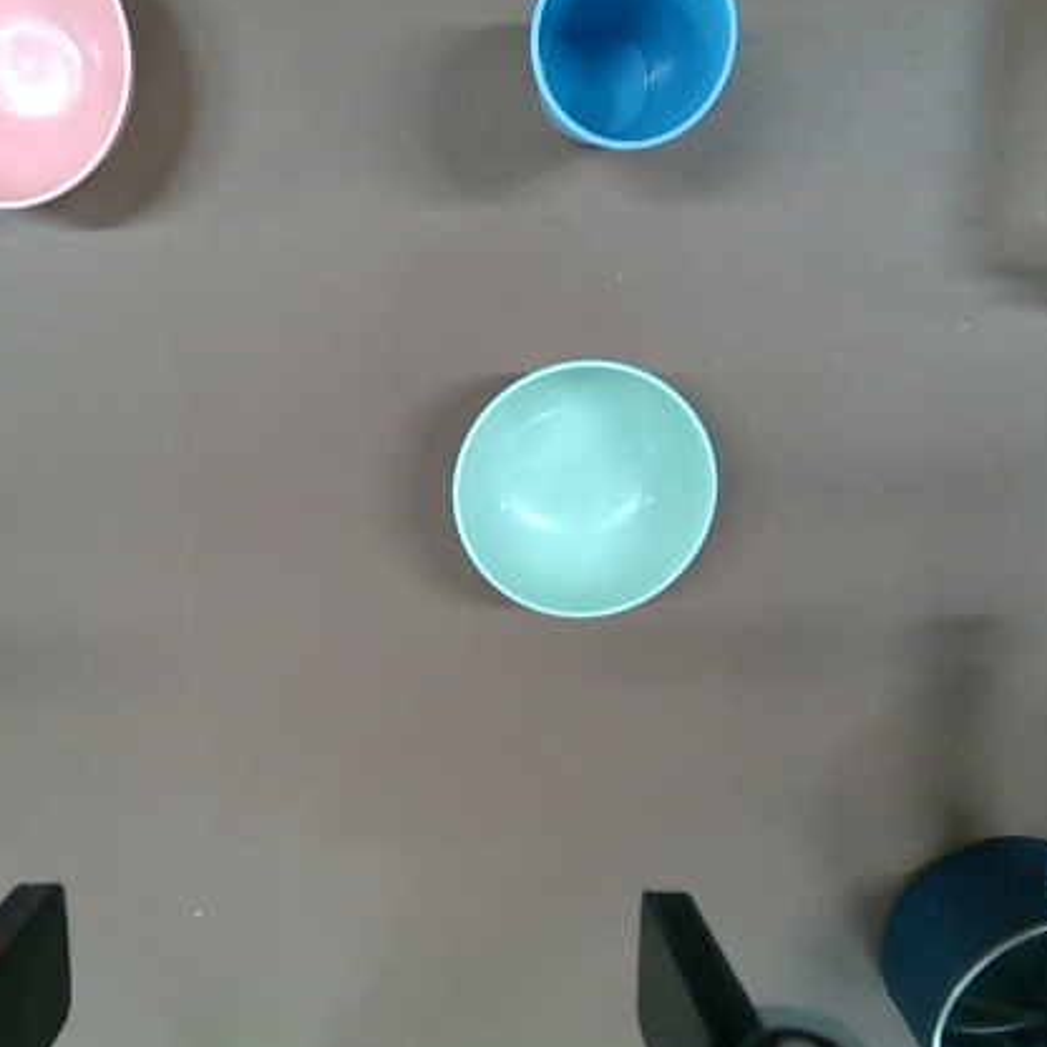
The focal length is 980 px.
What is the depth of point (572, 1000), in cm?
65.5
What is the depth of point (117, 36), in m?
0.447
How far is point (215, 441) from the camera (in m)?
0.547
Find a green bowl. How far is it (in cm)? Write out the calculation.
Pixel: (585, 476)
Opposite edges: (454, 489), (716, 489)
Size in the image = 716 - 454 = 262 px
Physical size ≈ 13.6 cm
Depth = focal length × physical size / size in the image = 980 × 13.6 / 262 = 50.9 cm
